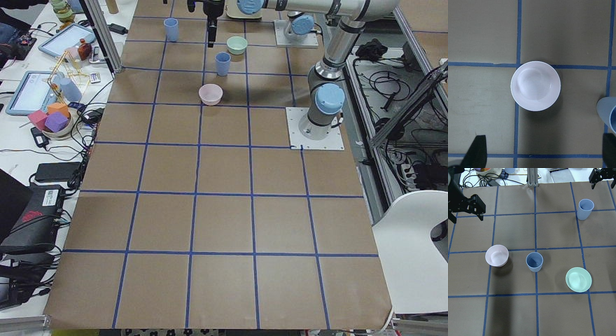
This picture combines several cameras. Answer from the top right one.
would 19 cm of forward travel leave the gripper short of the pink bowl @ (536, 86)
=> Yep.
